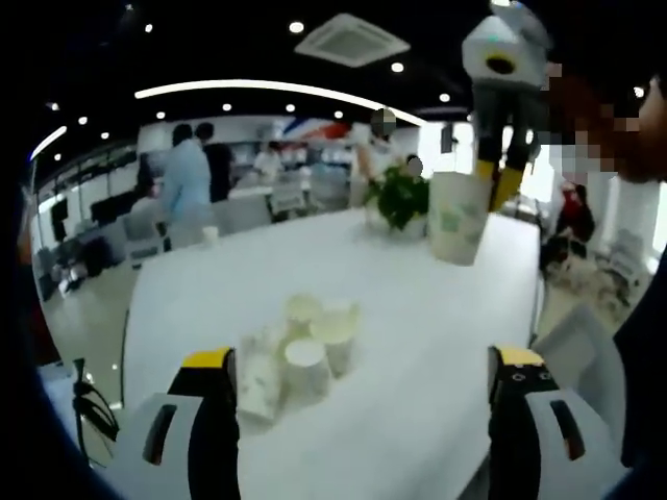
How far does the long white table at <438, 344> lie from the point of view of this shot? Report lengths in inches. Around 15.1 inches.
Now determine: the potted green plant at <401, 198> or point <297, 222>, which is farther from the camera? Point <297, 222> is the more distant one.
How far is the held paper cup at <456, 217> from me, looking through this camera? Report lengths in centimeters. The depth is 18.8 centimeters.
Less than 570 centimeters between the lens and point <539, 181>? Yes.
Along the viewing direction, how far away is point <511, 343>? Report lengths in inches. Looks like 14.2 inches.
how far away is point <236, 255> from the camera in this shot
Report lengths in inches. It's about 29.6 inches away.
